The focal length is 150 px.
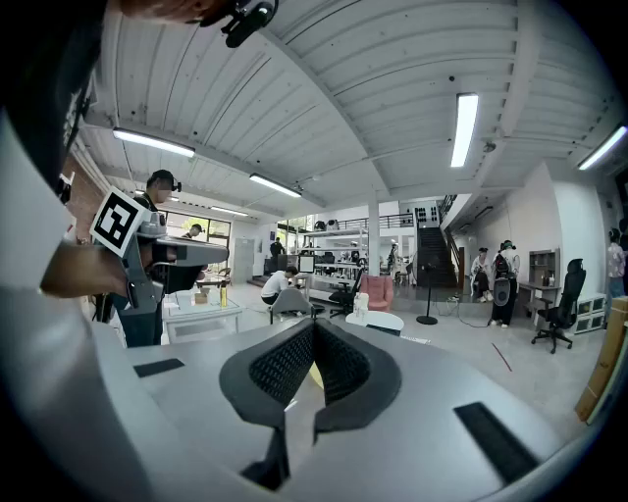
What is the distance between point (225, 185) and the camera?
3304mm

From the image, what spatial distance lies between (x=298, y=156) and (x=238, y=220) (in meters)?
4.335

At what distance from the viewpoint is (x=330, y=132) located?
1.737 m

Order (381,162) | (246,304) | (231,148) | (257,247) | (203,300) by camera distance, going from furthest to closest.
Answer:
(257,247)
(246,304)
(381,162)
(231,148)
(203,300)

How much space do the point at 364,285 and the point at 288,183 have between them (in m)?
2.802

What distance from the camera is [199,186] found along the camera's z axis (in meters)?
3.217

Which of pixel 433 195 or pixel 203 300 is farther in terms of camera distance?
pixel 433 195

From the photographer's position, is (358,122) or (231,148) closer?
(358,122)

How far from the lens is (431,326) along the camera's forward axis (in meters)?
2.116

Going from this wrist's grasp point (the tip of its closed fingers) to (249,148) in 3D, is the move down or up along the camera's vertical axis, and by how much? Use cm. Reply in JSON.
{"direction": "up", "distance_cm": 165.2}

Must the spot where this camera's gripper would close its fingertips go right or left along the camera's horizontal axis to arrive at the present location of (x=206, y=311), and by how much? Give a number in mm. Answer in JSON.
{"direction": "left", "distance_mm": 763}

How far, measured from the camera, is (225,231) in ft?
17.809

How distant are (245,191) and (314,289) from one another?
3400 millimetres

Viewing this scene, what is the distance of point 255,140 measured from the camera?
187.7cm

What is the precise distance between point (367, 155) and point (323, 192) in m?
1.962

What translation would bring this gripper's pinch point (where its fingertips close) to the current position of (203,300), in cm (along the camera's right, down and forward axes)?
(-90.3, 38.5, 89.9)

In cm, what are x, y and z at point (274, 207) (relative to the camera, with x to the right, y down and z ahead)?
(-144.4, -138.8, 502.3)

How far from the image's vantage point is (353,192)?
3.632 meters

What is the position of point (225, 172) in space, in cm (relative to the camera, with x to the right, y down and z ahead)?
(-189.9, -157.6, 266.0)

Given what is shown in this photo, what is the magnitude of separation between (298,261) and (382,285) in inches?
80.89

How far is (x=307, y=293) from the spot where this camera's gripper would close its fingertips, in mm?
3892

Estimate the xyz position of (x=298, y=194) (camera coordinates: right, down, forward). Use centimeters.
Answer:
(-35.8, -112.6, 308.8)

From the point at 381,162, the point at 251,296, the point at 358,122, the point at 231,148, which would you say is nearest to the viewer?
the point at 358,122

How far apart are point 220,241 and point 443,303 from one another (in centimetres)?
724.4

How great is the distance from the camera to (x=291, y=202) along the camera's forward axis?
449.0cm

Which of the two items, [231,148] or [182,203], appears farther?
[182,203]

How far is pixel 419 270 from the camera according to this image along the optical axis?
4175mm
